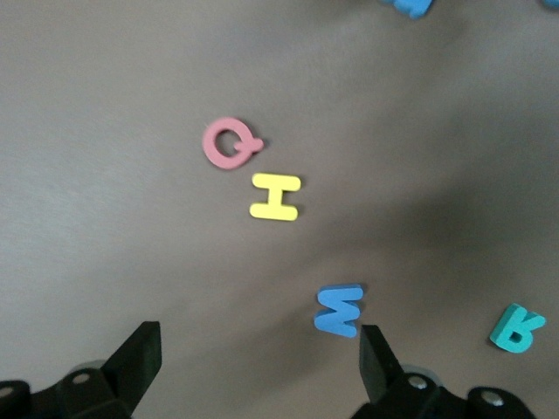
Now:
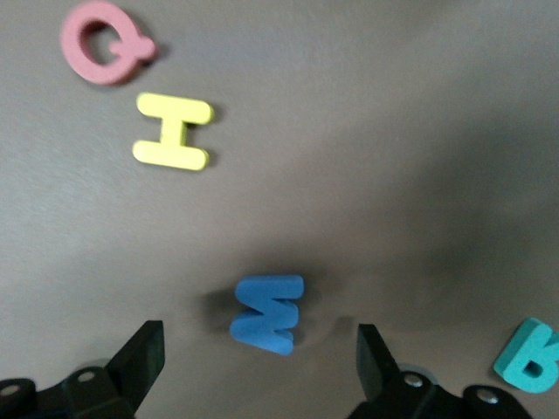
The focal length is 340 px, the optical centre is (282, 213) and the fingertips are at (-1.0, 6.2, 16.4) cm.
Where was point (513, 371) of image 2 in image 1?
[502, 339]
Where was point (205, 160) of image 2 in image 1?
[298, 214]
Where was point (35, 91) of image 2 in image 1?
[183, 174]
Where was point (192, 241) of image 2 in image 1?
[288, 265]
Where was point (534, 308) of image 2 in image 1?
[514, 296]
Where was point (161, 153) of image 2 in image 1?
[269, 211]
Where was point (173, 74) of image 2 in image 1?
[273, 159]
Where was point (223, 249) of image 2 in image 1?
[308, 269]
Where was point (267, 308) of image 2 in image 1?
[339, 307]
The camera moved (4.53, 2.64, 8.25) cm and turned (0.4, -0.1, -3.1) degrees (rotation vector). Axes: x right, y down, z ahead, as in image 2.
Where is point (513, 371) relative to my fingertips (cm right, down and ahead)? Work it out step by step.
In image 1: (502, 339)
Lens distortion: small, but the point shifts too little to triangulate reliably
Estimated depth ~ 16.3 cm
Right of the camera ~ 11.2 cm
Down from the camera ~ 7.7 cm
Offset = (right, down, depth) - fingertips = (11.2, 7.7, 16.3) - (-1.0, 6.2, 16.4) = (12.2, 1.5, -0.1) cm
Between the fingers? no
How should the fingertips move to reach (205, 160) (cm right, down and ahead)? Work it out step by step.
In image 1: (298, 214)
Lens distortion: small
Without the rotation = (298, 214) rotated by (-0.4, 0.1, 3.1) degrees = (298, 217)
Disparity in x = 298 - 205 = 93 px
Pixels from centre = 298 - 282 = 16 px
Depth = (focal length * move right - pixels from centre * move ahead) / disparity = (340 * 4.53 - 16 * 8.25) / 93 = (1540.2 - 132) / 93 = 1408.2 / 93 = 15.1 cm
Right of the camera = (x - centre x) * depth / focal length = (205 - 282) * 15.1 / 340 = -3.4 cm
Down from the camera = (y - centre y) * depth / focal length = (160 - 213) * 15.1 / 340 = -2.4 cm
Offset = (right, down, depth) - fingertips = (-3.4, -2.4, 15.1) - (-1.0, 6.2, 16.4) = (-2.4, -8.6, -1.3) cm
Between the fingers? no
